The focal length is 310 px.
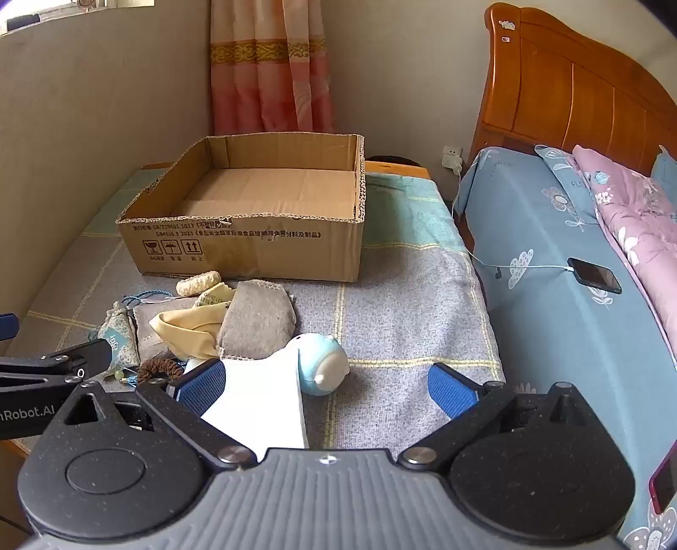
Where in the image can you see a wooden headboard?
(571, 85)

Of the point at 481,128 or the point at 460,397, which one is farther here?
the point at 481,128

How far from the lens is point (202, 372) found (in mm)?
107

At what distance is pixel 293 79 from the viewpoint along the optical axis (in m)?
0.74

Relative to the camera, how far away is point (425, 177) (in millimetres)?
497

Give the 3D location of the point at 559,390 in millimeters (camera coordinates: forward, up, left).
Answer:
(73, -30, -70)

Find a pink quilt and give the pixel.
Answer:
(635, 220)

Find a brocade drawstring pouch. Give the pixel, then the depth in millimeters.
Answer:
(121, 334), 244 millimeters

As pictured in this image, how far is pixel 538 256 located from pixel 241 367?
2.296ft

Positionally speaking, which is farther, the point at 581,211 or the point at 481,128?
the point at 481,128

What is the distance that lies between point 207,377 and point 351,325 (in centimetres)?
19.1

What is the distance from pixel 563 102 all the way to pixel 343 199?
3.697ft

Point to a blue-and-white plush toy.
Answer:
(322, 364)

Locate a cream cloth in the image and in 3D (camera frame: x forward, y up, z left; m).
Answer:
[191,328], at (0.241, -0.031, 0.113)

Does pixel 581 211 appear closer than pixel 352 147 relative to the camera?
No

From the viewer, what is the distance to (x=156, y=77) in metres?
0.49

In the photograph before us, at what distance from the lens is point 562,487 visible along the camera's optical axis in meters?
0.04

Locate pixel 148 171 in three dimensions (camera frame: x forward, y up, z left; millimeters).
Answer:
(504, 228, 347)

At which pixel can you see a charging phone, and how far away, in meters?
(595, 275), 0.507 meters

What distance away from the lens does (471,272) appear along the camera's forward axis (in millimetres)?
339

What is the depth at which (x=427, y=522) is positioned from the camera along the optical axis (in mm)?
38

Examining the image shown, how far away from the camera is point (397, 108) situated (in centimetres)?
109.9

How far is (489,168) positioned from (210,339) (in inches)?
41.11
